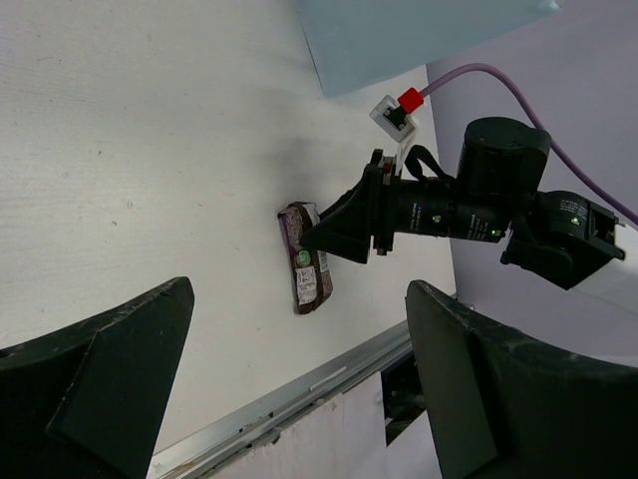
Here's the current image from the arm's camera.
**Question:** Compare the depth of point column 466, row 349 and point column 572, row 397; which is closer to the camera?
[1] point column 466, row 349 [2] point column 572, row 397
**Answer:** [2]

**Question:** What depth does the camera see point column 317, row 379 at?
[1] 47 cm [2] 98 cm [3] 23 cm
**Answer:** [1]

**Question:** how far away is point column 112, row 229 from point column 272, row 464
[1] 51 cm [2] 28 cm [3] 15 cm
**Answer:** [2]

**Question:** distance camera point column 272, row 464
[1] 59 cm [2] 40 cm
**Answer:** [2]

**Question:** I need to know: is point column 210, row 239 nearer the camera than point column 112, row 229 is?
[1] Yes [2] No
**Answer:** [2]

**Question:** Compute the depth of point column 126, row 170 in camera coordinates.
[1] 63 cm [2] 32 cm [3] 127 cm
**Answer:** [2]

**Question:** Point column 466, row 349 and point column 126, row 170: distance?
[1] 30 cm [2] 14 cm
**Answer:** [1]

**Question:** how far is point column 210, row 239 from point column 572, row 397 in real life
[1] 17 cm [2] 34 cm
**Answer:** [2]

